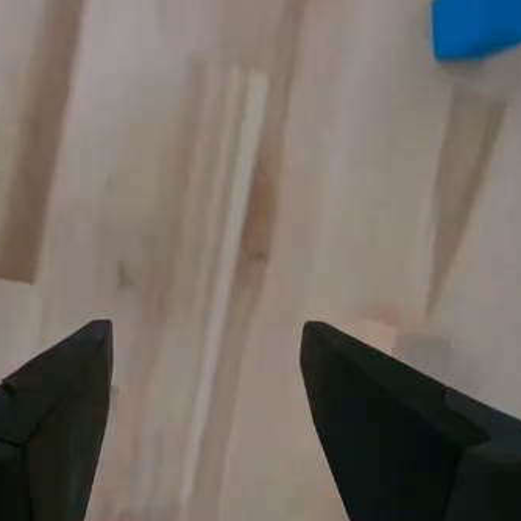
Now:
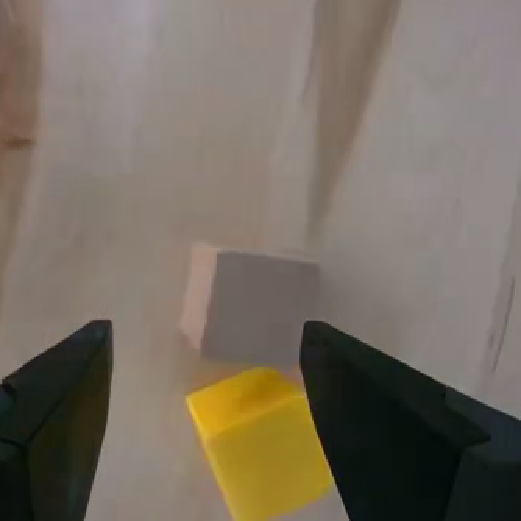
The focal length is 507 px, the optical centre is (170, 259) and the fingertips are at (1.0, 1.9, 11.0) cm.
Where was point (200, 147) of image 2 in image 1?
[364, 258]
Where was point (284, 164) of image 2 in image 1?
[413, 269]
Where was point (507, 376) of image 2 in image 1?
out of view
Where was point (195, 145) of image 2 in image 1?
[361, 257]
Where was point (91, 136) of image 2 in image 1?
[302, 252]
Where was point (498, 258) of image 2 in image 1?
out of view
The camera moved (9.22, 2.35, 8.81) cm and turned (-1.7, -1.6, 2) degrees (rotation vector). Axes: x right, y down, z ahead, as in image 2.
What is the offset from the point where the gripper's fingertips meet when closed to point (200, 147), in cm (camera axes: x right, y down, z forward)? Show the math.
In image 1: (364, 258)
Lens distortion: small
Corrected for the turn = (364, 258) rotated by (1.7, 1.6, -2) degrees = (380, 236)
Parallax in x = 380 − 200 = 180 px
Pixels from centre = 380 − 170 = 210 px
Depth = (focal length × move right − pixels from centre × move ahead) / parallax = (507 × 9.22 − 210 × 8.81) / 180 = (4674.54 − 1850.1) / 180 = 2824.44 / 180 = 15.7 cm
Right of the camera = (x − centre x) × depth / focal length = (200 − 170) × 15.7 / 507 = 0.9 cm
Down from the camera = (y − centre y) × depth / focal length = (147 − 259) × 15.7 / 507 = -3.5 cm
From the fingertips = (right, down, depth) − fingertips = (0.9, -3.5, 15.7) − (1.0, 1.9, 11.0) = (-0.1, -5.4, 4.7) cm
Would closing now pinch that exact spot? no
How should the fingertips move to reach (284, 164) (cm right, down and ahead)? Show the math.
In image 1: (413, 269)
Lens distortion: small
Corrected for the turn = (413, 269) rotated by (1.7, 1.6, -2) degrees = (431, 245)
Parallax in x = 431 − 284 = 147 px
Pixels from centre = 431 − 170 = 261 px
Depth = (focal length × move right − pixels from centre × move ahead) / parallax = (507 × 9.22 − 261 × 8.81) / 147 = (4674.54 − 2299.41) / 147 = 2375.13 / 147 = 16.2 cm
Right of the camera = (x − centre x) × depth / focal length = (284 − 170) × 16.2 / 507 = 3.6 cm
Down from the camera = (y − centre y) × depth / focal length = (164 − 259) × 16.2 / 507 = -3.0 cm
From the fingertips = (right, down, depth) − fingertips = (3.6, -3.0, 16.2) − (1.0, 1.9, 11.0) = (2.6, -4.9, 5.2) cm
Would closing now pinch that exact spot? no
